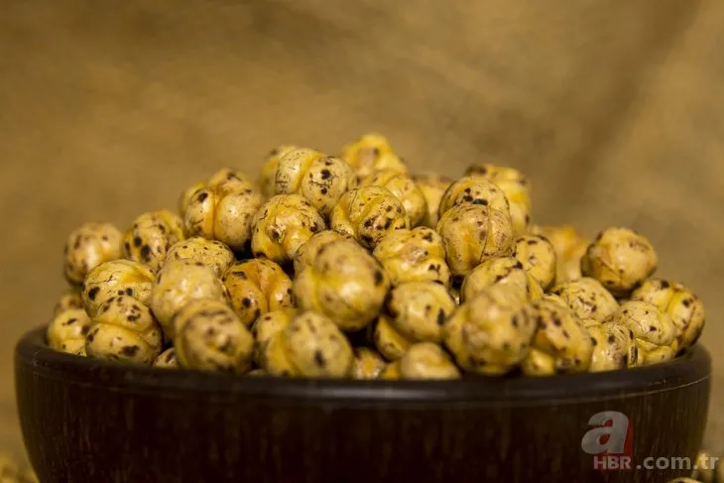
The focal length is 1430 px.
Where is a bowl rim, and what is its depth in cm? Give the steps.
Location: (357, 390)
Opposite edges: (20, 375), (704, 380)
Span in the image = √((704 − 20)² + (380 − 375)²) = 684 px
True span ≈ 7.8 cm
Depth = focal length × true span ÷ span in the image = 1430 × 7.8 ÷ 684 = 16.3 cm
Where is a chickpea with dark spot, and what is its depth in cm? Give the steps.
Location: (312, 178)
Opposite edges: (267, 170), (356, 186)
Span in the image = √((356 − 267)² + (186 − 170)²) = 90 px
True span ≈ 1.3 cm
Depth = focal length × true span ÷ span in the image = 1430 × 1.3 ÷ 90 = 20.7 cm
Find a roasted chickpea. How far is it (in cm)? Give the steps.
Location: (343, 286)
Opposite edges: (297, 276), (386, 294)
Span in the image = √((386 − 297)² + (294 − 276)²) = 91 px
True span ≈ 1.1 cm
Depth = focal length × true span ÷ span in the image = 1430 × 1.1 ÷ 91 = 17.3 cm
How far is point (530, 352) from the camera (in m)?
0.171
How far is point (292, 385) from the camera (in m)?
0.158
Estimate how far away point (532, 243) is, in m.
0.202
